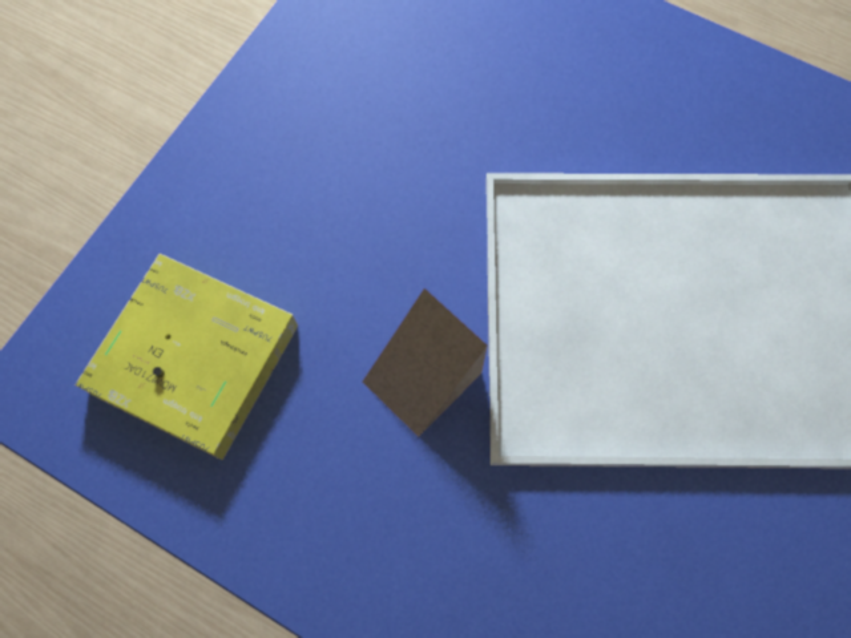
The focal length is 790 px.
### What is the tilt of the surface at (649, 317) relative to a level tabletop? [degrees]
0 deg

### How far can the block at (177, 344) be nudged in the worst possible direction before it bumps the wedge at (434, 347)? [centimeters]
6.2 centimetres

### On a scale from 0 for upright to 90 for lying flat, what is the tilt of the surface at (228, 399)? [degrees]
90 deg

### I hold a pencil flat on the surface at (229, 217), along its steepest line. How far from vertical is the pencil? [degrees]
90 deg

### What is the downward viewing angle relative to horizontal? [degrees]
71 deg

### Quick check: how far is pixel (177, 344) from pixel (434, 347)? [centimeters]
18.2 centimetres

